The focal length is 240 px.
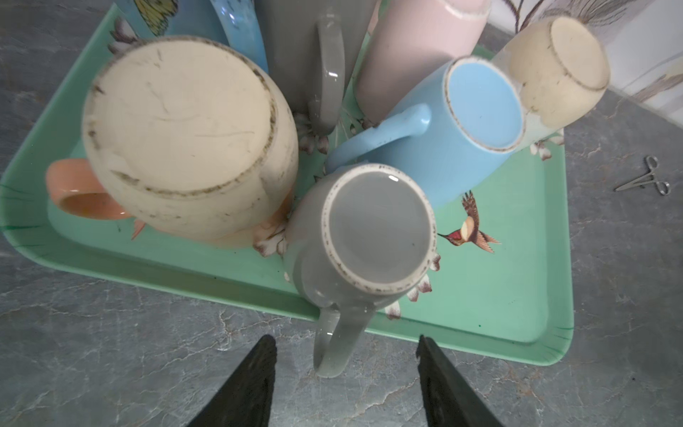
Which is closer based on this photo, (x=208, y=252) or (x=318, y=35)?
(x=318, y=35)

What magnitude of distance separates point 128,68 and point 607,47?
23.55 inches

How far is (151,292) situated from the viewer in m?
0.160

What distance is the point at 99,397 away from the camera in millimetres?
142

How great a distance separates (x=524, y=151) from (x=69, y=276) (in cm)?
42.5

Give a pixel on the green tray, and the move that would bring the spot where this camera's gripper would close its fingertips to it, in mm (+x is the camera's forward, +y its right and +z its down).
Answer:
(499, 295), offset (139, 148, 26)

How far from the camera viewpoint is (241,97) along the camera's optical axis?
10.1cm

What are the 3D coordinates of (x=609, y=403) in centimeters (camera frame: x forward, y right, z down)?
(24.8, 27.1, 18.8)

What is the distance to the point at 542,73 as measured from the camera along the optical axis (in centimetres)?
18.4

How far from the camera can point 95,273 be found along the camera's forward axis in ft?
0.458

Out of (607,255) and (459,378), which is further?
(607,255)

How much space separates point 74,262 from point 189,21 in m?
0.148

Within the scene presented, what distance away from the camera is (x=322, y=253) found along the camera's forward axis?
9.4 cm

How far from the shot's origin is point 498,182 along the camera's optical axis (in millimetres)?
263

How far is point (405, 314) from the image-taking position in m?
0.202

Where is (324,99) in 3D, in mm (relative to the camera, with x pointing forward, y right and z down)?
(145, -15, -64)

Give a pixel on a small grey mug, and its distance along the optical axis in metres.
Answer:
(377, 236), 0.098 metres

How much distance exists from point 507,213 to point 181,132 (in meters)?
0.289

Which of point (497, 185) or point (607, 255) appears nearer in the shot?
point (497, 185)
